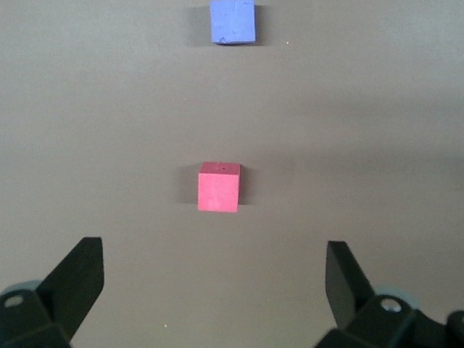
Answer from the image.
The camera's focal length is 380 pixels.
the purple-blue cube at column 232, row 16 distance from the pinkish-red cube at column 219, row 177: 0.232 m
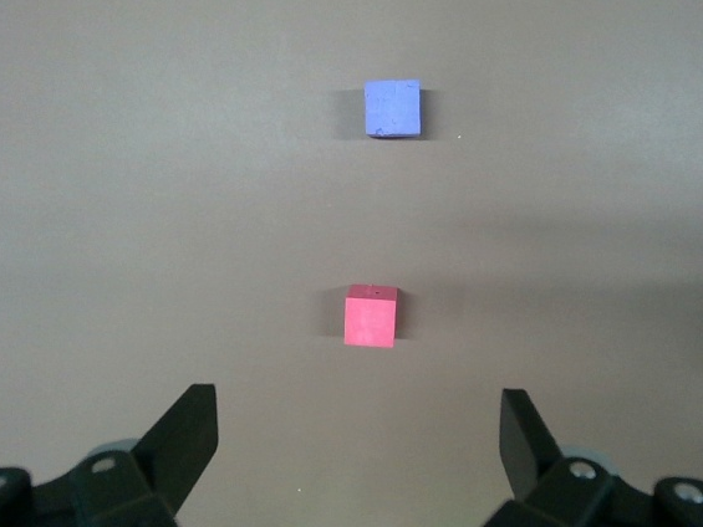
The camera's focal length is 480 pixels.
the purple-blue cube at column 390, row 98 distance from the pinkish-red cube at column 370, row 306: 0.239 m
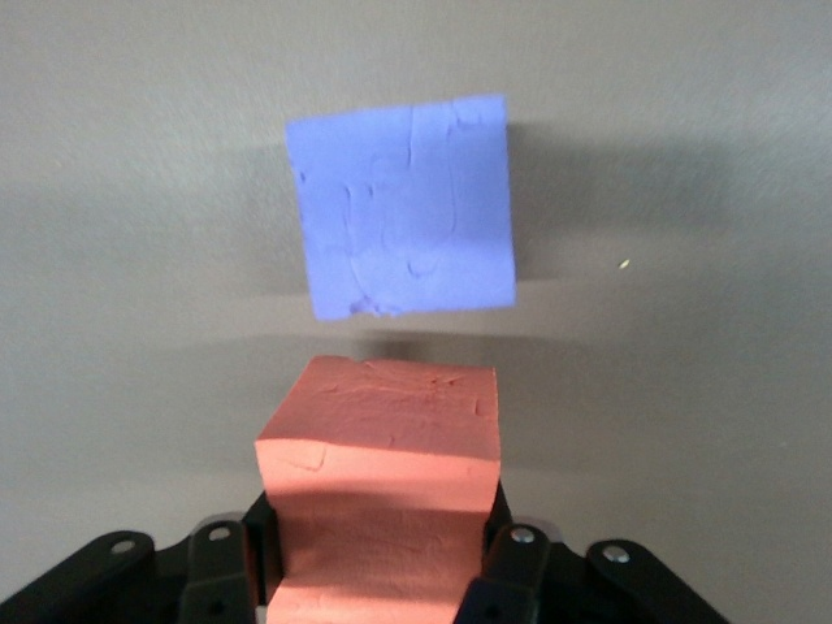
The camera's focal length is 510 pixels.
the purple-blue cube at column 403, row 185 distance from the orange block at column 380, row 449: 0.072 m
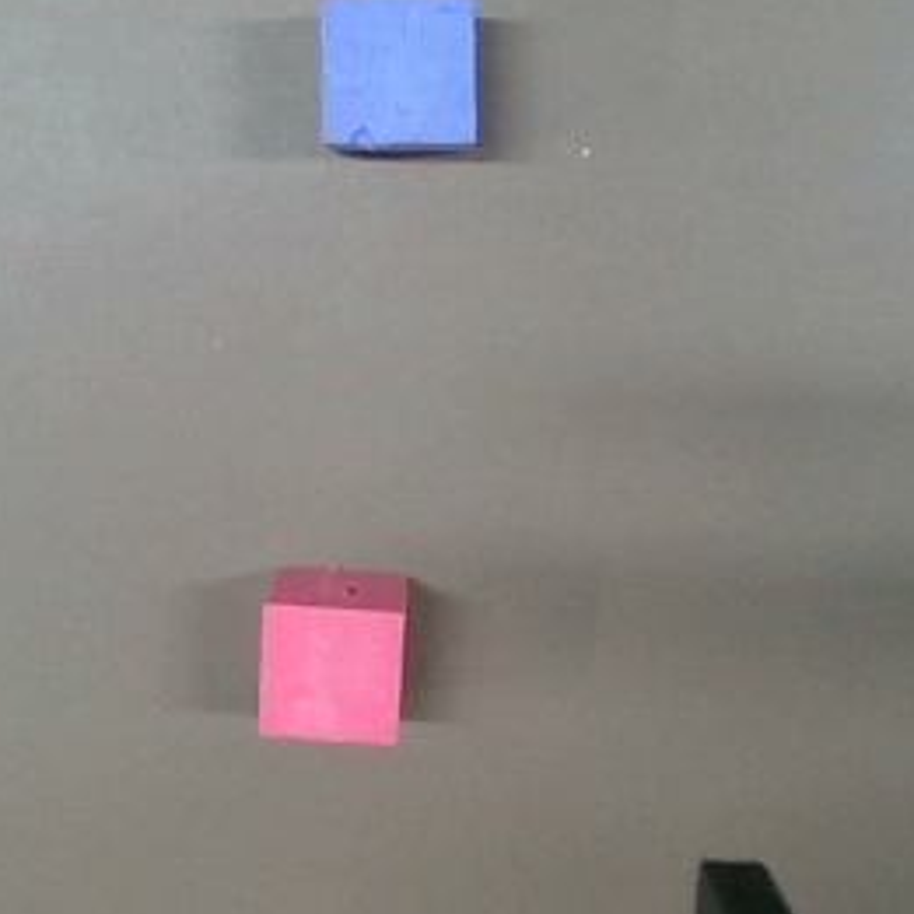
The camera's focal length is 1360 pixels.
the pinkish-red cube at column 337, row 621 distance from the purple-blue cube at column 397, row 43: 0.236 m
